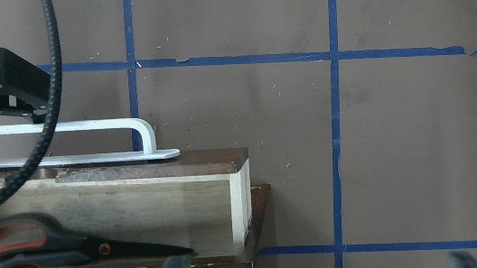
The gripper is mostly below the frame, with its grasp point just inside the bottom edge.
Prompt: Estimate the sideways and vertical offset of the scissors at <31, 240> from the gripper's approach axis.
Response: left: 25.1 cm, down: 8.5 cm

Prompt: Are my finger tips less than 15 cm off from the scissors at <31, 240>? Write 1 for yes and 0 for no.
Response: 0

